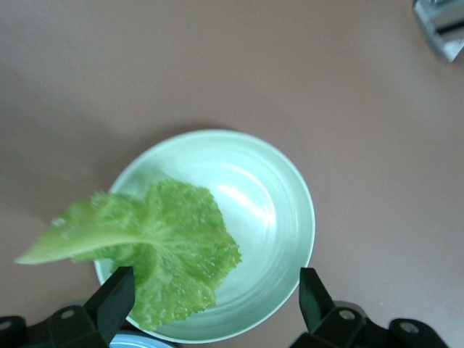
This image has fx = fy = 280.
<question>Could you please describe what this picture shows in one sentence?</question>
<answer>A green lettuce leaf lies partly over the edge of a pale green plate, with the black fingers of a gripper reaching in from the bottom of the view.</answer>
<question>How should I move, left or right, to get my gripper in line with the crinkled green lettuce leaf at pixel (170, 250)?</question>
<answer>left</answer>
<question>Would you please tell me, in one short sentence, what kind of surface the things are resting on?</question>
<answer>They are on a plain, smooth, brownish-grey surface.</answer>
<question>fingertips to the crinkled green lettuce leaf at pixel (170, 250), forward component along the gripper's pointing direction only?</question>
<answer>about 7.7 cm</answer>
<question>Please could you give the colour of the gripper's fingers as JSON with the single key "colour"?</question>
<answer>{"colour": "black"}</answer>
